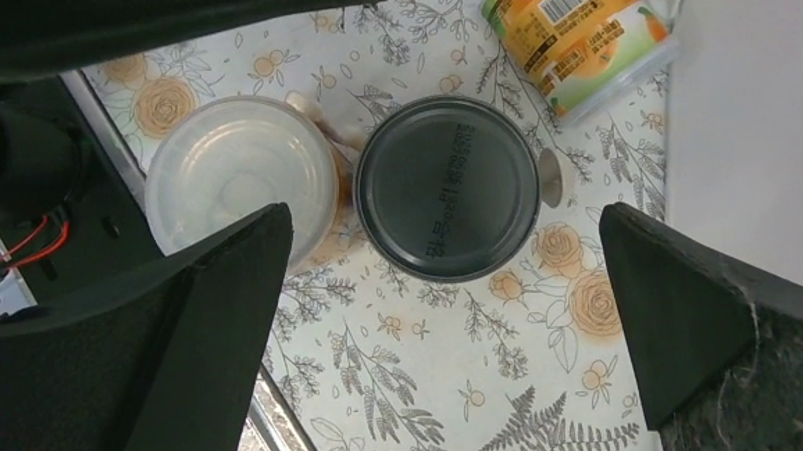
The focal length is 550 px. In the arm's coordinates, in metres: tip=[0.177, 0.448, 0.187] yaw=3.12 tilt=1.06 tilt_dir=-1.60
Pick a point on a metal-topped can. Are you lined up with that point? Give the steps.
Metal-topped can: at (446, 189)
Spot straight below the gripper: (447, 221)
Gap right in the picture ≈ 0.000 m
Gap up in the picture ≈ 0.011 m
Picture right, in the arm's axes = (cos(yaw), sin(yaw)) = (cos(3.12), sin(3.12)) = (-1.000, 0.022)
Picture up, in the arm's axes = (-sin(yaw), cos(yaw)) = (-0.022, -1.000)
Move = gap right · picture right + gap up · picture up = 0.000 · (-1.000, 0.022) + 0.011 · (-0.022, -1.000) = (0.000, -0.011) m
Goal = tip + move = (0.177, 0.448) + (0.000, -0.011) = (0.177, 0.437) m
Distance to move = √(0.000² + (-0.011)²) = 0.011 m
Lined up (within 0.02 m)? 0.011 < 0.02, so yes
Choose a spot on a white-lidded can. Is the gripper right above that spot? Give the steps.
White-lidded can: at (243, 189)
Spot straight below the gripper: (447, 221)
Gap right in the picture ≈ -0.069 m
Gap up in the picture ≈ 0.011 m
Picture right, in the arm's axes = (cos(yaw), sin(yaw)) = (cos(3.12), sin(3.12)) = (-1.000, 0.022)
Picture up, in the arm's axes = (-sin(yaw), cos(yaw)) = (-0.022, -1.000)
Move = gap right · picture right + gap up · picture up = -0.069 · (-1.000, 0.022) + 0.011 · (-0.022, -1.000) = (0.069, -0.013) m
Goal = tip + move = (0.177, 0.448) + (0.069, -0.013) = (0.246, 0.435) m
Distance to move = √(0.069² + (-0.013)²) = 0.070 m
Lined up (within 0.02 m)? 0.070 ≥ 0.02, so no
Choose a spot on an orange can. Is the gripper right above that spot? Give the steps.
Orange can: at (582, 22)
Spot straight below the gripper: (447, 221)
Gap right in the picture ≈ 0.068 m
Gap up in the picture ≈ 0.101 m
Picture right, in the arm's axes = (cos(yaw), sin(yaw)) = (cos(3.12), sin(3.12)) = (-1.000, 0.022)
Picture up, in the arm's axes = (-sin(yaw), cos(yaw)) = (-0.022, -1.000)
Move = gap right · picture right + gap up · picture up = 0.068 · (-1.000, 0.022) + 0.101 · (-0.022, -1.000) = (-0.070, -0.100) m
Goal = tip + move = (0.177, 0.448) + (-0.070, -0.100) = (0.107, 0.348) m
Distance to move = √((-0.070)² + (-0.100)²) = 0.122 m
Lined up (within 0.02 m)? 0.122 ≥ 0.02, so no
